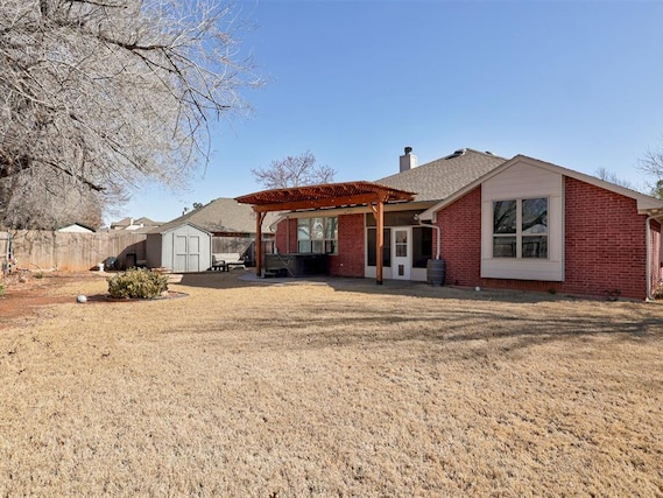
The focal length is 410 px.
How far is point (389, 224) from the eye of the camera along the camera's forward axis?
15037mm

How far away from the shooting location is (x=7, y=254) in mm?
16136

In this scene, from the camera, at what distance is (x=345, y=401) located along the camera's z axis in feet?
11.5

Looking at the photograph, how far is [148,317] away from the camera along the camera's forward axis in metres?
7.54

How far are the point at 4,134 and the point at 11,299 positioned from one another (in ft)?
20.4

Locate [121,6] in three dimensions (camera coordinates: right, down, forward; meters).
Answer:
(-2.37, -2.74, 4.54)

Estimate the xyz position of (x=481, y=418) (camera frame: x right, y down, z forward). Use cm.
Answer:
(119, 134, 322)

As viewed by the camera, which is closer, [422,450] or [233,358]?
[422,450]

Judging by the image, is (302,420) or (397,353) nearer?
(302,420)

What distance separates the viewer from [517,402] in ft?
11.5

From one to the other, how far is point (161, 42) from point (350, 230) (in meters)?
11.6

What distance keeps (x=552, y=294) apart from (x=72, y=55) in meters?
11.0

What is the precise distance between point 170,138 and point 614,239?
32.8ft

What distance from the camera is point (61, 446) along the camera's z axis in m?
2.72

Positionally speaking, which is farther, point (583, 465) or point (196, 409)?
point (196, 409)

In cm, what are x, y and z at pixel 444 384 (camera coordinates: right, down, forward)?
(110, 131, 396)

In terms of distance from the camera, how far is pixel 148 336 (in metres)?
6.00

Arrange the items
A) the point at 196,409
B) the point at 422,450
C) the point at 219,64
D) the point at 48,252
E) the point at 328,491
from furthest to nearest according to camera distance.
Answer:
1. the point at 48,252
2. the point at 219,64
3. the point at 196,409
4. the point at 422,450
5. the point at 328,491

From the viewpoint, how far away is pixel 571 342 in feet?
18.4

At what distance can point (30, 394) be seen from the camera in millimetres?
3634

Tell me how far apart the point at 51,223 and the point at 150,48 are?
2066 centimetres

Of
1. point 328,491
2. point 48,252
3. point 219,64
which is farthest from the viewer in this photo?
point 48,252

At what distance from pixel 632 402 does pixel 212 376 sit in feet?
12.7
